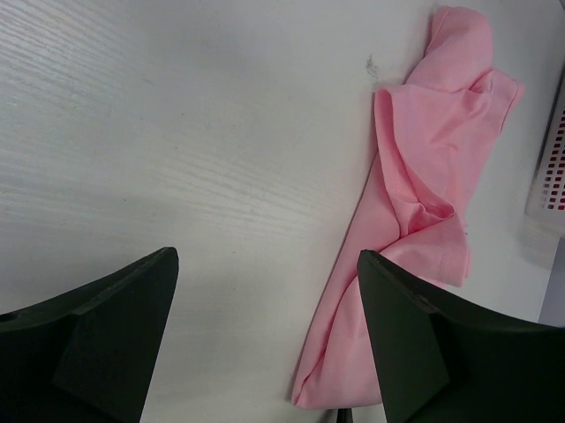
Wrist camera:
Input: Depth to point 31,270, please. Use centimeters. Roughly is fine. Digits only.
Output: 17
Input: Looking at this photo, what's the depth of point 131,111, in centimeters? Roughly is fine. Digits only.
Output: 18
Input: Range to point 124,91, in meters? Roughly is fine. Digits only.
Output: 0.18
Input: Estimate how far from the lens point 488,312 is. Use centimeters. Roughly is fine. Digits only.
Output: 8
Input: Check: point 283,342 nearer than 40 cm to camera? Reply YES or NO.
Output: YES.
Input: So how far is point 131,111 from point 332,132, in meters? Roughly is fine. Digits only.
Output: 0.15
